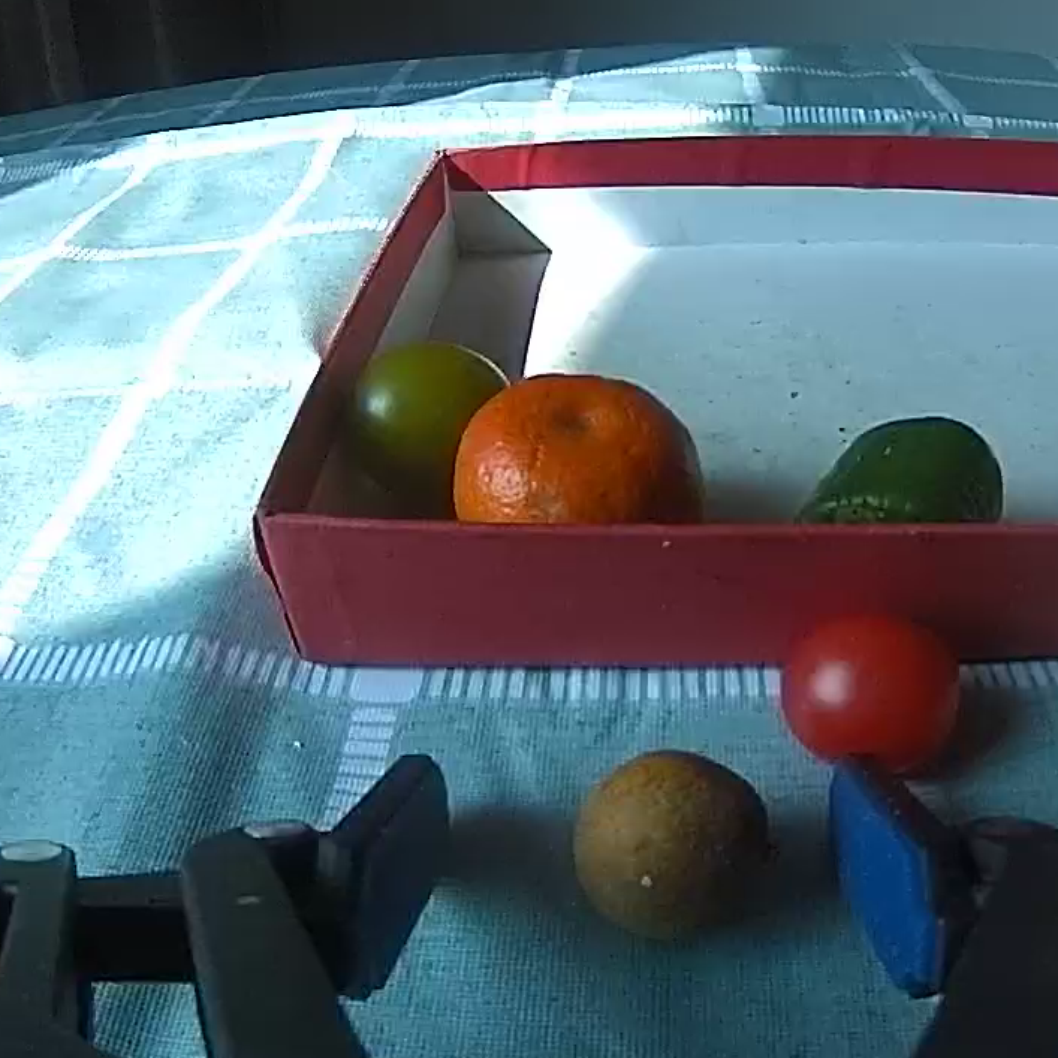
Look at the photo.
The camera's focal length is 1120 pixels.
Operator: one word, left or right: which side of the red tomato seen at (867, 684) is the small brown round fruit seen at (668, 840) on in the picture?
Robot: left
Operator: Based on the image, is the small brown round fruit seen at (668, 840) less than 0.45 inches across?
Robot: no
